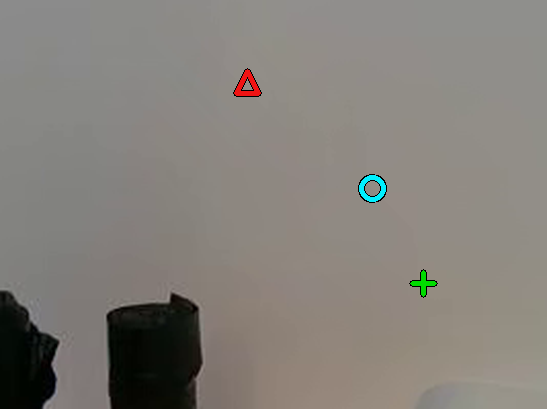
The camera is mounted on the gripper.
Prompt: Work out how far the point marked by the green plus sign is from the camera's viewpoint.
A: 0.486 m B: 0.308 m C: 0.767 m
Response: A

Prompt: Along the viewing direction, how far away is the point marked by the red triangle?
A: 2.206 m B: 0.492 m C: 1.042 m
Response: B

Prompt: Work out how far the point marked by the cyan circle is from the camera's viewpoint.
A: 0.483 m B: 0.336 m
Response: A

